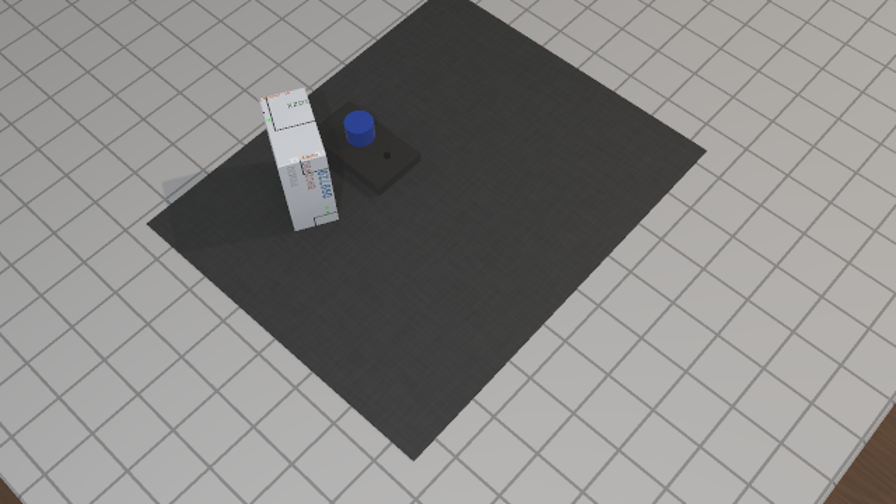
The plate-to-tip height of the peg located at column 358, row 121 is 1.7 centimetres.
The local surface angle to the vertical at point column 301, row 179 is 0°.
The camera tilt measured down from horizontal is 59°.
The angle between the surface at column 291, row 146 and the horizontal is 0°.
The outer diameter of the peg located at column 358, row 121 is 2.3 centimetres.
